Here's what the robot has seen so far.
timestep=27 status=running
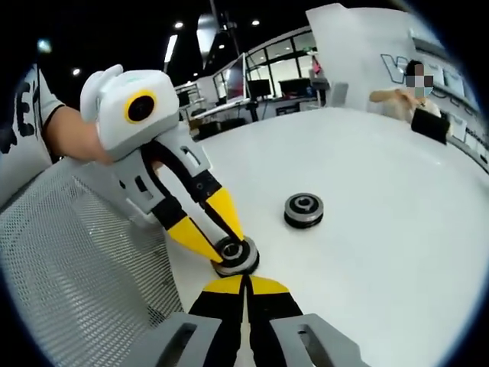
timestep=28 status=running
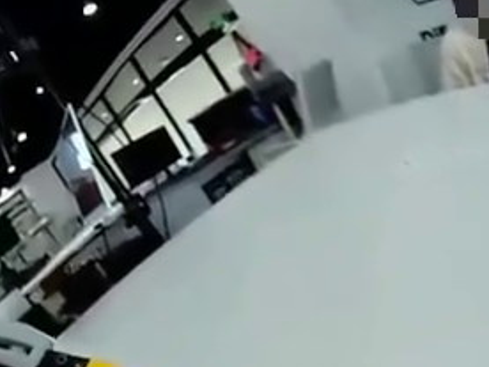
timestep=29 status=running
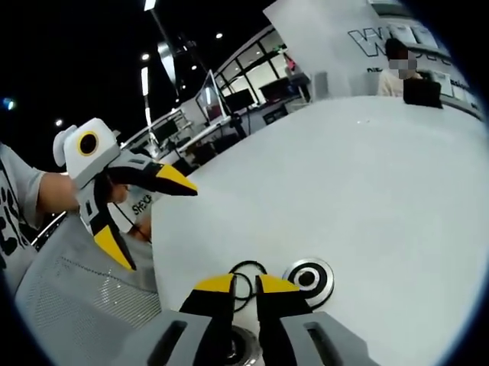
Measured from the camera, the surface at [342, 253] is 12cm away.
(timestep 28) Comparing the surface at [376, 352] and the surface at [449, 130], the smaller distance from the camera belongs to the surface at [376, 352].
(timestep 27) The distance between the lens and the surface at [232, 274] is 12cm.
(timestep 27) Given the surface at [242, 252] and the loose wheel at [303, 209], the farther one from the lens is the loose wheel at [303, 209].
